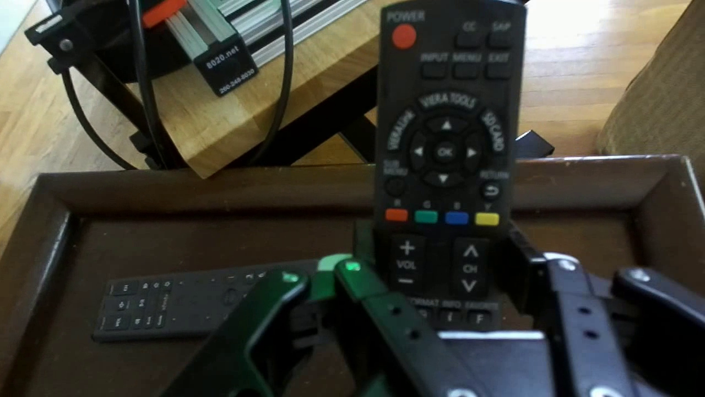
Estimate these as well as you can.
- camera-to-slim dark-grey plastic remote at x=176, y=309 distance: 28 centimeters
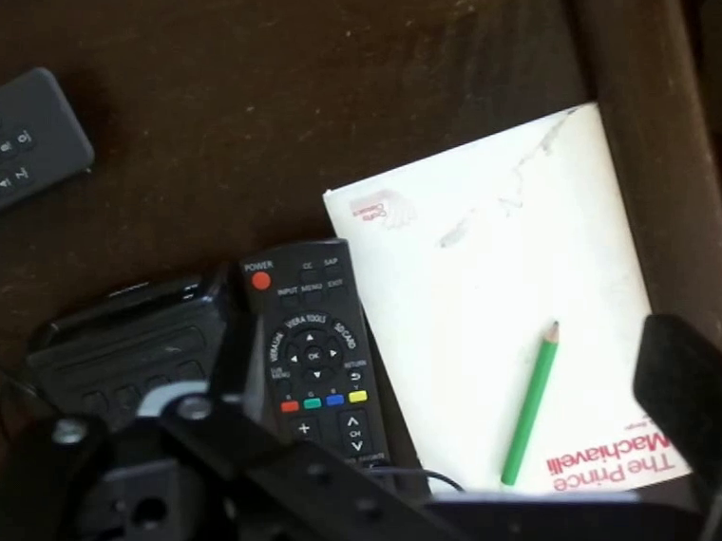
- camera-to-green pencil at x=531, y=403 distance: 33 centimeters
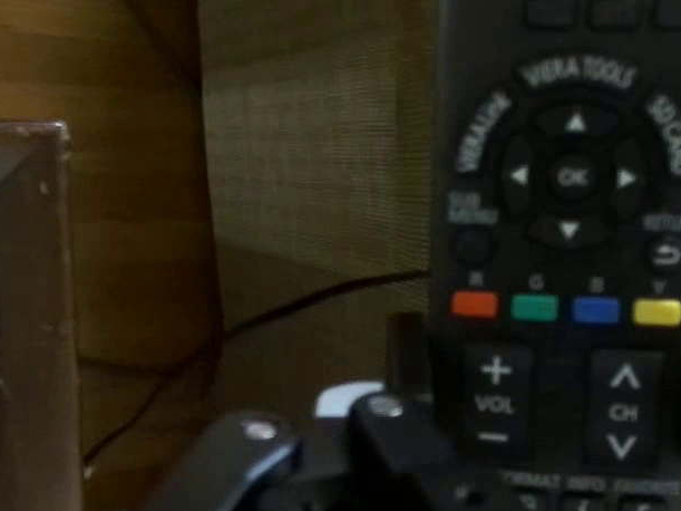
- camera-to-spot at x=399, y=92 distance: 47 centimeters
